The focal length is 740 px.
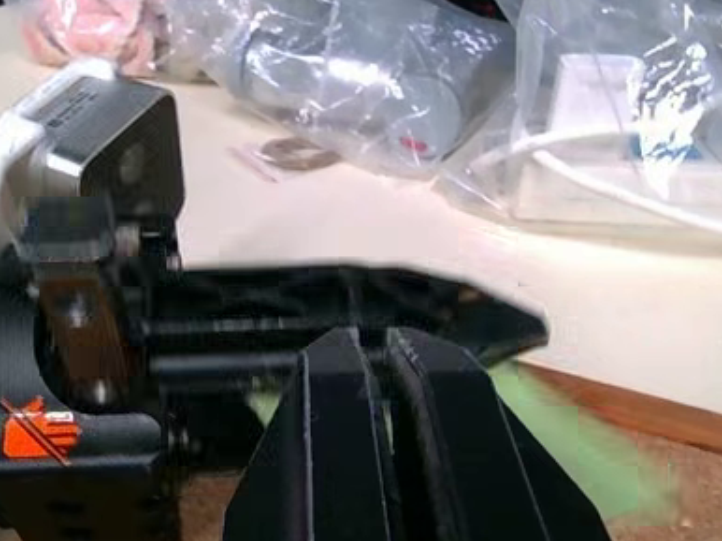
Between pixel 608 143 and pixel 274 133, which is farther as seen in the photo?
pixel 274 133

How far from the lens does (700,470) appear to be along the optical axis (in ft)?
0.77

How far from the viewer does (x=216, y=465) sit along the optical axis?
0.14 m

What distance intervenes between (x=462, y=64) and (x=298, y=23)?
0.374ft

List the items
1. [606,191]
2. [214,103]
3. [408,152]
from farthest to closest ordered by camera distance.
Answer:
[214,103]
[408,152]
[606,191]

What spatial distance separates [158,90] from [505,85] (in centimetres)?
28.3

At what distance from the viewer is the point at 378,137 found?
445 millimetres

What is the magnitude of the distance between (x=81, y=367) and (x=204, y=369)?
0.02 m

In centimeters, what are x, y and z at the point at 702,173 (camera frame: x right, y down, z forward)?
(16.3, -4.6, 38.1)

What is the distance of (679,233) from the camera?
0.38 m

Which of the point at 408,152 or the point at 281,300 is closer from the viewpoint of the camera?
the point at 281,300

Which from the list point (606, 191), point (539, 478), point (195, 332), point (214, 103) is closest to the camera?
point (539, 478)

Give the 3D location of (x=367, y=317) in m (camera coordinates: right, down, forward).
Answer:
(0.001, 0.009, 0.143)

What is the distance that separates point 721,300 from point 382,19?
0.831 ft

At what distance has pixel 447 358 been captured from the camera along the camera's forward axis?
3.28 inches

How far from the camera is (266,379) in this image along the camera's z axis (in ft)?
0.44

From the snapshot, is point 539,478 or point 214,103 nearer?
point 539,478

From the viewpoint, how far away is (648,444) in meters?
0.24

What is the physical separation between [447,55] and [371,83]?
4.7 cm

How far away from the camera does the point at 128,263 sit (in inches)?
5.09

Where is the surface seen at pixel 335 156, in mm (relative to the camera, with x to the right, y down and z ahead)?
(-17, -71, 465)

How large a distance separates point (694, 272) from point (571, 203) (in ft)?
0.21

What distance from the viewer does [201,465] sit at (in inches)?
5.39
